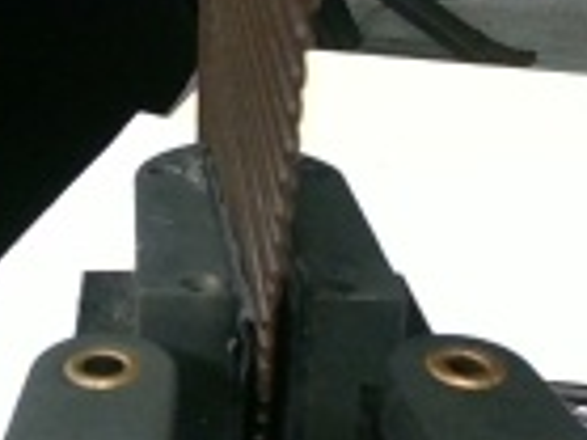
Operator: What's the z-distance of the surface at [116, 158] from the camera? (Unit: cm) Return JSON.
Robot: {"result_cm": 57.1}
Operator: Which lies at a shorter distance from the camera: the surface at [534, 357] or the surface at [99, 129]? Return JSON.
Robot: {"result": "surface at [534, 357]"}
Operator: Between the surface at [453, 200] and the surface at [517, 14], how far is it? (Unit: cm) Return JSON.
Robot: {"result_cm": 124.9}
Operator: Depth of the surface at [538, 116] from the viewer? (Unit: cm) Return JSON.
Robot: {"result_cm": 48.2}
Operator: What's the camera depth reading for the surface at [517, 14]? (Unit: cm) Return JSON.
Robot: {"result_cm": 160.1}
